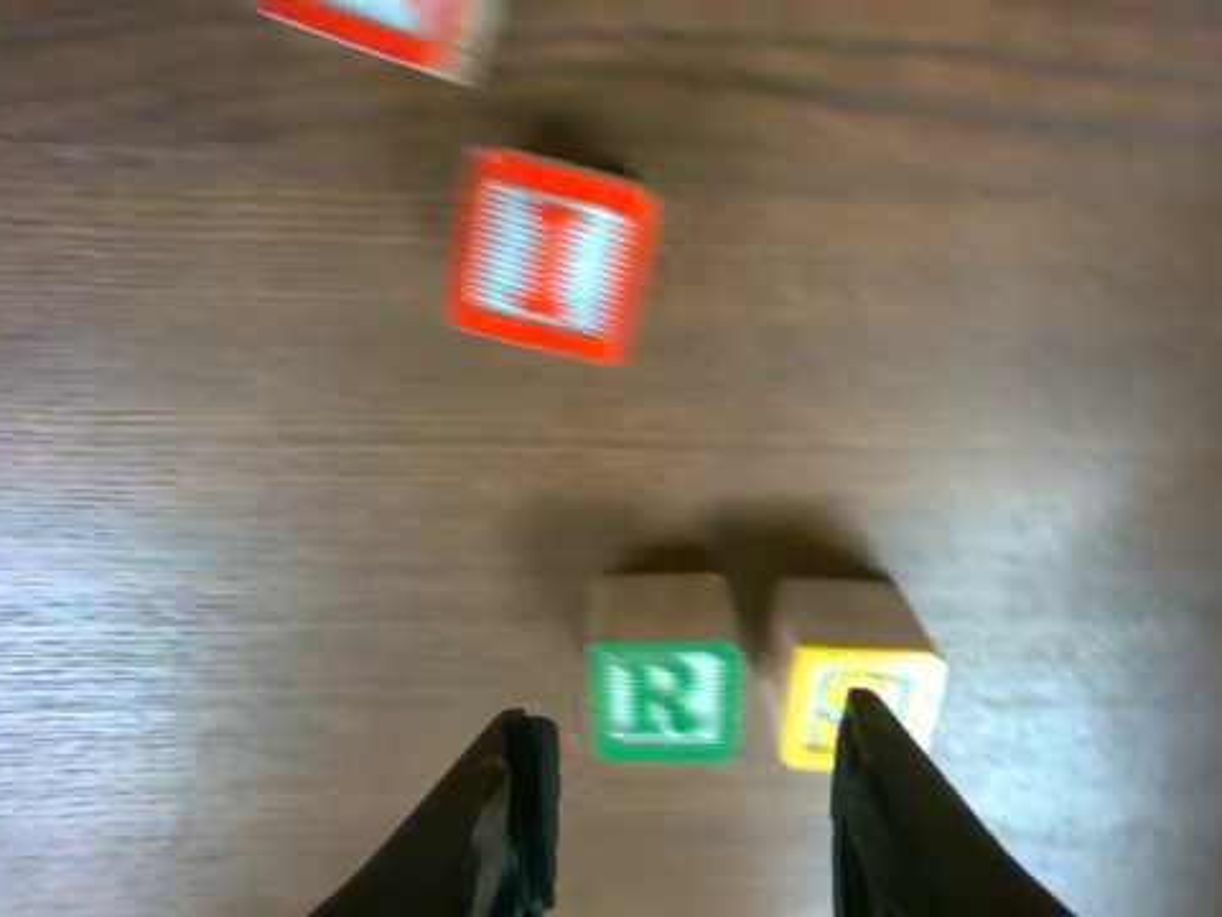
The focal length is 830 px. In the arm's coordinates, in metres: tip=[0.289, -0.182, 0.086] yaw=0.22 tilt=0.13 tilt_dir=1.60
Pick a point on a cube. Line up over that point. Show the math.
Cube: pixel (558, 220)
Where the gripper would land: (651, 472)
Error right in the picture ≈ -0.015 m
Error up in the picture ≈ 0.056 m
Picture right, in the arm's axes = (cos(yaw), sin(yaw)) = (cos(0.22), sin(0.22)) = (0.976, 0.218)
Picture up, in the arm's axes = (-sin(yaw), cos(yaw)) = (-0.218, 0.976)
Move = error right * picture right + error up * picture up = -0.015 * (0.976, 0.218) + 0.056 * (-0.218, 0.976) = (-0.027, 0.051) m
Goal = tip + move = (0.289, -0.182) + (-0.027, 0.051) = (0.262, -0.131) m
Length of the move = sqrt((-0.027)^2 + 0.051^2) = 0.058 m
Lined up to begin with (within 0.02 m)? 0.058 >= 0.02, so no
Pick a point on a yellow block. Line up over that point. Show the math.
Yellow block: pixel (899, 673)
Where the gripper would land: (651, 472)
Error right in the picture ≈ 0.052 m
Error up in the picture ≈ -0.034 m
Picture right, in the arm's axes = (cos(yaw), sin(yaw)) = (cos(0.22), sin(0.22)) = (0.976, 0.218)
Picture up, in the arm's axes = (-sin(yaw), cos(yaw)) = (-0.218, 0.976)
Move = error right * picture right + error up * picture up = 0.052 * (0.976, 0.218) + (-0.034) * (-0.218, 0.976) = (0.058, -0.022) m
Goal = tip + move = (0.289, -0.182) + (0.058, -0.022) = (0.347, -0.204) m
Length of the move = sqrt(0.058^2 + (-0.022)^2) = 0.062 m
Lined up to begin with (within 0.02 m)? 0.062 >= 0.02, so no
